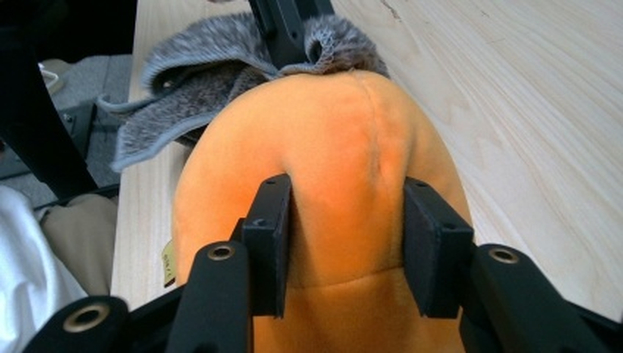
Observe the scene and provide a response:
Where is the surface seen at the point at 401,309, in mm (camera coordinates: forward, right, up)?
(88, 25, -37)

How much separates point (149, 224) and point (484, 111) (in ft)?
0.812

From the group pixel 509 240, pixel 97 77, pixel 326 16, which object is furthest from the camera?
pixel 97 77

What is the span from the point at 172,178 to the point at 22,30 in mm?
200

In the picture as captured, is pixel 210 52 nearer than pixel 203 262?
No

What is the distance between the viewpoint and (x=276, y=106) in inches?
4.05

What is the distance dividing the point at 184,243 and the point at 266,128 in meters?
0.051

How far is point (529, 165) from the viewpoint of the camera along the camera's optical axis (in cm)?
20.6

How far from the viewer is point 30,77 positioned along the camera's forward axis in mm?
325

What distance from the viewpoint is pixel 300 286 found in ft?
0.290

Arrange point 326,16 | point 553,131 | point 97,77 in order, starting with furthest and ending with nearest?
point 97,77, point 553,131, point 326,16

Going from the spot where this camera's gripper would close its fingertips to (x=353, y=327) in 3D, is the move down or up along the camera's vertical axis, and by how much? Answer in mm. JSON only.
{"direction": "down", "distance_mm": 34}

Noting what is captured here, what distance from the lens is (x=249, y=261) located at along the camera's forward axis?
66 mm

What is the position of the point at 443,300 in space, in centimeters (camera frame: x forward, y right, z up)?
(7.3, 3.0, -2.9)

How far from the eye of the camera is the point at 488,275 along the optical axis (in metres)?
0.060

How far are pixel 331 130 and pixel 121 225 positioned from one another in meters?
0.165

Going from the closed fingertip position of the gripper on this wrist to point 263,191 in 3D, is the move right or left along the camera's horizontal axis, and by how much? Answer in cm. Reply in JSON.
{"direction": "left", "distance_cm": 2.2}

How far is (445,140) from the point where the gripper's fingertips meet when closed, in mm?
144

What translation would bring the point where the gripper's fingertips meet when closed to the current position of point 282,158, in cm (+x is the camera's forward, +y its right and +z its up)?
(-1.6, -1.7, 1.2)

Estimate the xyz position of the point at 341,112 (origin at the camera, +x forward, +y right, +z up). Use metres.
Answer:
(0.115, 0.011, 0.023)

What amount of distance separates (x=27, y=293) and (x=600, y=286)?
0.358 metres

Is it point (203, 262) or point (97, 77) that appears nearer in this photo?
point (203, 262)

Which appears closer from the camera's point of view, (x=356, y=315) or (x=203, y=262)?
(x=203, y=262)

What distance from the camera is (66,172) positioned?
425mm

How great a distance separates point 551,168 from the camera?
20.4 centimetres

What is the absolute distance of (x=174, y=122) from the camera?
0.169 metres
